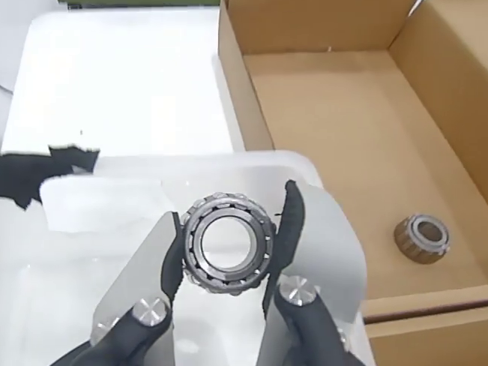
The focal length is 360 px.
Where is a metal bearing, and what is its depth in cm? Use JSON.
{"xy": [205, 212], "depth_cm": 12.5}
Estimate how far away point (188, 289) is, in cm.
25.0
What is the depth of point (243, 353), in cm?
23.0
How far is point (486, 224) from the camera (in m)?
0.290
